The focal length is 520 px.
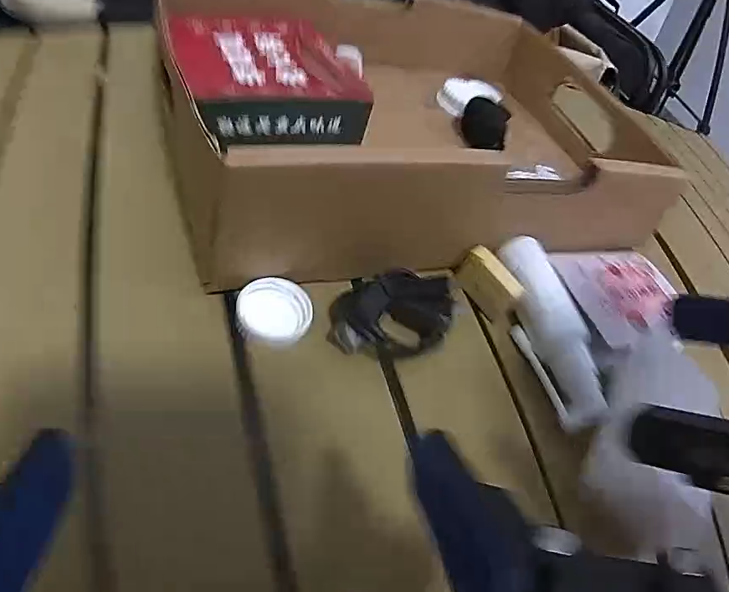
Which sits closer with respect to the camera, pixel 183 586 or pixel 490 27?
pixel 183 586

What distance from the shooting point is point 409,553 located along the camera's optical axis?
16.2 cm

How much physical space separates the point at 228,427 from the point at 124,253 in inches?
3.51

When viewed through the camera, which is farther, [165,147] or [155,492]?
[165,147]

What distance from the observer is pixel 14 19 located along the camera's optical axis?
332mm

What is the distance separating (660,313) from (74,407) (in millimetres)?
297

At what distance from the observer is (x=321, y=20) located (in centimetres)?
32.2

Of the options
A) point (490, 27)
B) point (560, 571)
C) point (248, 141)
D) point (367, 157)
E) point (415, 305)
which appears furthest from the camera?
point (490, 27)

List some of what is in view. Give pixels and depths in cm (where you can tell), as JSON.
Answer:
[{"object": "red box", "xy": [269, 79], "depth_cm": 25.6}, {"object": "yellow block", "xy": [491, 276], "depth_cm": 23.8}, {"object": "cardboard tray", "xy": [353, 222], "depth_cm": 19.5}, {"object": "white bottle", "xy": [554, 318], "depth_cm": 22.8}, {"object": "tripod", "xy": [713, 0]}, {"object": "white lid", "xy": [274, 311], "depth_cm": 19.5}]

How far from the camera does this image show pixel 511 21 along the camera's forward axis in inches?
15.18

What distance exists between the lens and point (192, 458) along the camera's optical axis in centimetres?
15.9

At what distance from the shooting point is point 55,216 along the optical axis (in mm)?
201

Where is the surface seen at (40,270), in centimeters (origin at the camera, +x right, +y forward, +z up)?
(-13.1, 18.2, 1.1)

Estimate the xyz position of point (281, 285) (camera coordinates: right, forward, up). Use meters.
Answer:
(-0.032, 0.201, 0.004)

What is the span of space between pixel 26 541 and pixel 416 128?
314 mm

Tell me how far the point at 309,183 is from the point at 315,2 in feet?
0.702

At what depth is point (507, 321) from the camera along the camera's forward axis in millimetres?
247

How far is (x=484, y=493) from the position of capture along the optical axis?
0.092 metres
